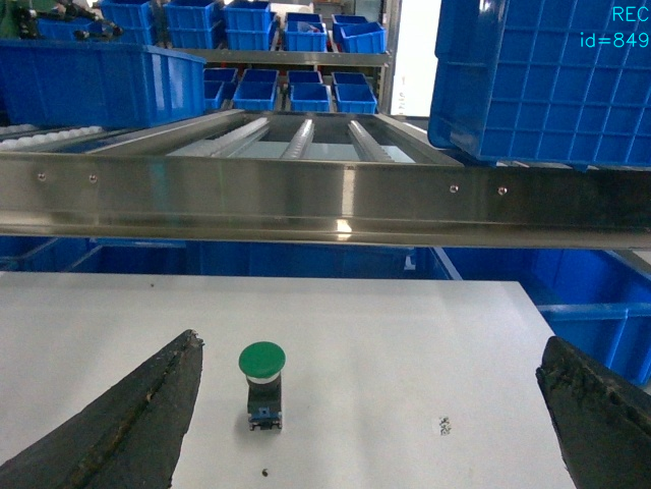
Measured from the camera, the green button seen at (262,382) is 13 in away.
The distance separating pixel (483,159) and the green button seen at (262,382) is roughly 13 in.
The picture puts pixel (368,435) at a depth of 14 in.
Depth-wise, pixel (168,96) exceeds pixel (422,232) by 19 in.
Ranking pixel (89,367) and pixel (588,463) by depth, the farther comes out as pixel (89,367).
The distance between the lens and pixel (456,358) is 18 in.
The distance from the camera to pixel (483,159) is 18 in.
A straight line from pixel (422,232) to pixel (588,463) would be 16 in long.
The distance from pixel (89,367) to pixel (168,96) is 30 in.
